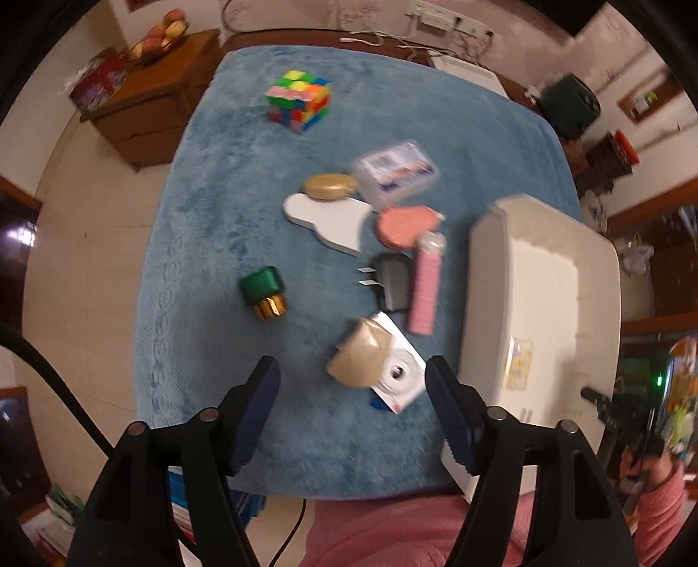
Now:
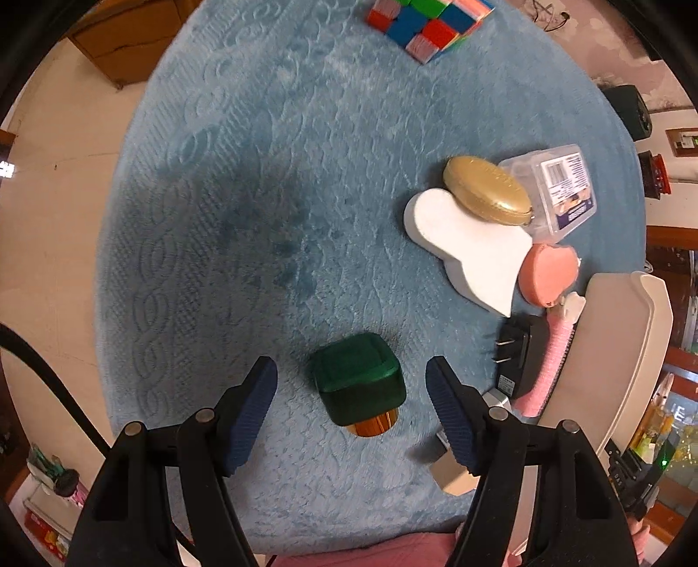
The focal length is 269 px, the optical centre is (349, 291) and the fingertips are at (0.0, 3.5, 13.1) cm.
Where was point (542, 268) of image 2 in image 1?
[390, 222]
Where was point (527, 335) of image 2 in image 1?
[379, 263]
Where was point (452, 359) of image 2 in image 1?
[332, 288]
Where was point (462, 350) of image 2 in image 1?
[339, 281]
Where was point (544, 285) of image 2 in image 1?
[395, 232]
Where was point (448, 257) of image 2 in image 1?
[311, 226]
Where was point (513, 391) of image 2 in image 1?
[387, 307]
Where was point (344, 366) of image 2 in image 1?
[251, 274]
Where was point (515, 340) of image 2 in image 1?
[376, 269]
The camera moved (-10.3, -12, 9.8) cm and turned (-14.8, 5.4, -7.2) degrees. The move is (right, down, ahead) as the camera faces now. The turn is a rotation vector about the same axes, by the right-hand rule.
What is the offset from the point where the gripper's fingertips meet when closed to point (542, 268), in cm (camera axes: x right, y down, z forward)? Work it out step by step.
Match in image 1: (390, 222)
Lens distortion: too large to triangulate
Estimated depth ≈ 15.0 cm
Right of the camera ≈ 13.3 cm
Down from the camera ≈ -1.7 cm
Offset = (right, down, depth) - fingertips = (13.3, -1.7, 15.0) - (0.0, 3.5, 13.1) = (13.3, -5.2, 1.9) cm
Between the fingers? no
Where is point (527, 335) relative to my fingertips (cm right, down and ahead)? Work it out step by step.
Match in image 1: (379, 263)
Lens distortion: too large to triangulate
Estimated depth ≈ 14.6 cm
Right of the camera ≈ 11.6 cm
Down from the camera ≈ 2.9 cm
Offset = (right, down, depth) - fingertips = (11.6, 2.9, 14.6) - (0.0, 3.5, 13.1) = (11.6, -0.6, 1.5) cm
Between the fingers? no
